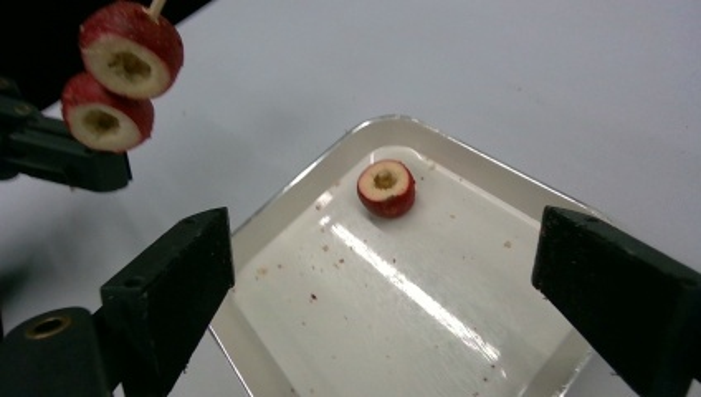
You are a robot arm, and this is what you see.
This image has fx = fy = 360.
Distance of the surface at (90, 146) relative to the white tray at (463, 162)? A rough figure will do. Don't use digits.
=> Seven inches.
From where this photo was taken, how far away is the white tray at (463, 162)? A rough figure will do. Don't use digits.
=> Seven inches.
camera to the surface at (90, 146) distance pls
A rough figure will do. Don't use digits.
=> Six inches.
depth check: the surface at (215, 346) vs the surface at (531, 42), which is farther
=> The surface at (531, 42).
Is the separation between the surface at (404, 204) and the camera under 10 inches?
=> Yep.
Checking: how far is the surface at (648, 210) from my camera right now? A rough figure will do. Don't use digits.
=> Six inches.
